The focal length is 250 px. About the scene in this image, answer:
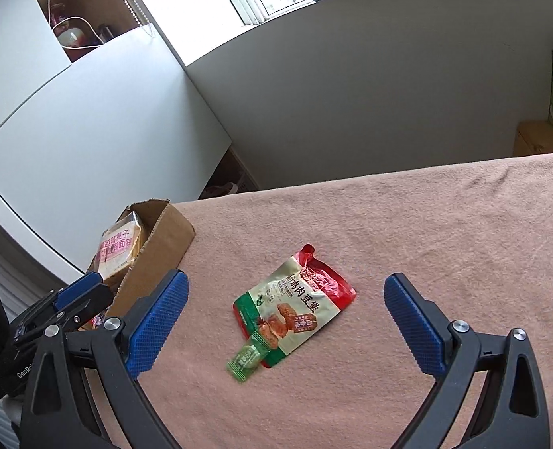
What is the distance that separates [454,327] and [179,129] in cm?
71.3

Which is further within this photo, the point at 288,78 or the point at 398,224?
the point at 288,78

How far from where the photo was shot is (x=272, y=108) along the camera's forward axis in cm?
66.4

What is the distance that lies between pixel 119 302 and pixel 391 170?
78.4 cm

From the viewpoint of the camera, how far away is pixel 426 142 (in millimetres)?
595

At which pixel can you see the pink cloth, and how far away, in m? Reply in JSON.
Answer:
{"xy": [463, 231], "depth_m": 0.164}

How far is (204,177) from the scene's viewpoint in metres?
0.70

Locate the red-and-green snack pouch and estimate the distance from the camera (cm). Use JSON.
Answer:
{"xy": [295, 307], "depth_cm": 19.2}

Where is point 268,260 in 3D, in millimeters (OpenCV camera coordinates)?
(-8, 37, 250)

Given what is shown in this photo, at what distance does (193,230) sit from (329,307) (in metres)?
0.23

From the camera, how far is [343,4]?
0.37 meters

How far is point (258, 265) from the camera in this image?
25.1 cm

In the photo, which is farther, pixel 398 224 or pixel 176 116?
pixel 176 116

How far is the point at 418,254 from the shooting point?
177 mm

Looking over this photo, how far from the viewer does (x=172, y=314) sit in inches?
3.76

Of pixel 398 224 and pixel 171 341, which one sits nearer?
pixel 398 224

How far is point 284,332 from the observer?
0.617ft

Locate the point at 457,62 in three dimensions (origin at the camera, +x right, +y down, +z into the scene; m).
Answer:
(0.446, -0.386, 0.377)

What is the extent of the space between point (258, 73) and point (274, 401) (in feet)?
2.29

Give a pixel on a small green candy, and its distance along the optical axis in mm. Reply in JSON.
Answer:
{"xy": [245, 363], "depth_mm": 187}
